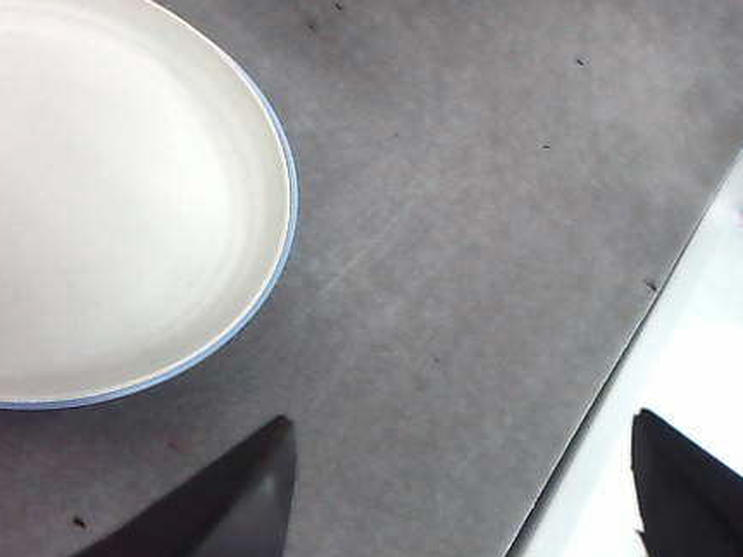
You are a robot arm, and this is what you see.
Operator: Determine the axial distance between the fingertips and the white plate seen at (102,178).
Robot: 23.0cm
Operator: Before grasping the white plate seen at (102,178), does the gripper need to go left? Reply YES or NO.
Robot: YES
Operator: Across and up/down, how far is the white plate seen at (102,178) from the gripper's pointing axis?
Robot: left 16.1cm, down 2.2cm
